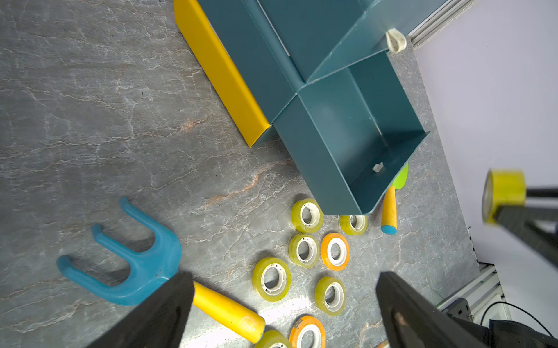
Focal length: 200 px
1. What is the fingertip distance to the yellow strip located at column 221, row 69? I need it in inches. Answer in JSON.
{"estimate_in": 9.4}
